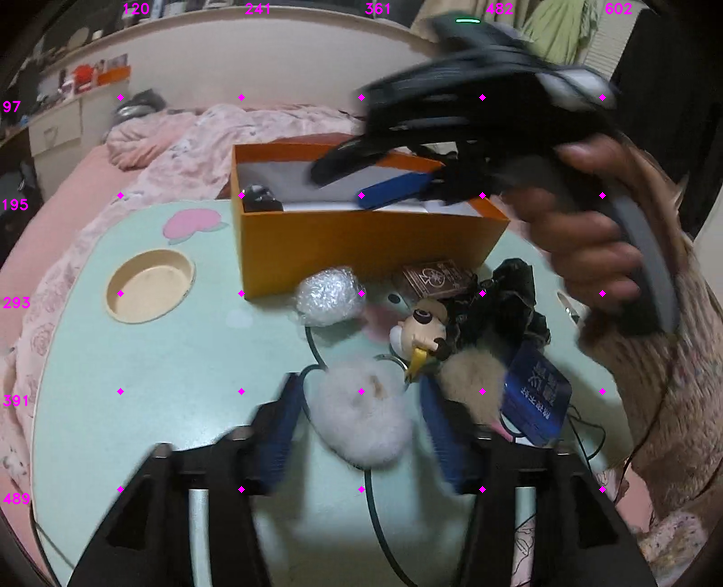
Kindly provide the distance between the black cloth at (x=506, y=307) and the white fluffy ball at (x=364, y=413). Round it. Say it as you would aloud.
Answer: fourteen centimetres
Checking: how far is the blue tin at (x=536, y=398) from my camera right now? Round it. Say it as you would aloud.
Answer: fifteen centimetres
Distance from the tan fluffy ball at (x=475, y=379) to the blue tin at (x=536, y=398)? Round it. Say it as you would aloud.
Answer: six centimetres
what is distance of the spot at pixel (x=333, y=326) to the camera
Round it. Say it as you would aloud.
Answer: eighteen centimetres
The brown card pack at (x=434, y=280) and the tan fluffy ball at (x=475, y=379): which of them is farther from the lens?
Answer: the brown card pack
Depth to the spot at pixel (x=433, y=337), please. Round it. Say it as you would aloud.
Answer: fifteen centimetres
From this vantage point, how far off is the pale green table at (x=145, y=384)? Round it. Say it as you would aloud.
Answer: twelve centimetres
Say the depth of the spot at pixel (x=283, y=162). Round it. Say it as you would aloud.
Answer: twenty-three centimetres
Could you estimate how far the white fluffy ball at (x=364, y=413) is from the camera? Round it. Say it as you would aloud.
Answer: twelve centimetres
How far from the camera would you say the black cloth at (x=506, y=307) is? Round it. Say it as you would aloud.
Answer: twenty centimetres
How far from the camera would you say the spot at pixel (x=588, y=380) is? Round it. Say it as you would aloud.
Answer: twenty centimetres
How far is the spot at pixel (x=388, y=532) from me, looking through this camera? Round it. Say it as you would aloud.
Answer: ten centimetres
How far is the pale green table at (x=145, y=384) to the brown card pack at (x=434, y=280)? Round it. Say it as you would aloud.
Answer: twenty centimetres
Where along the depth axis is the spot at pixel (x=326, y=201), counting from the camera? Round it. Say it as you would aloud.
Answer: twenty-eight centimetres
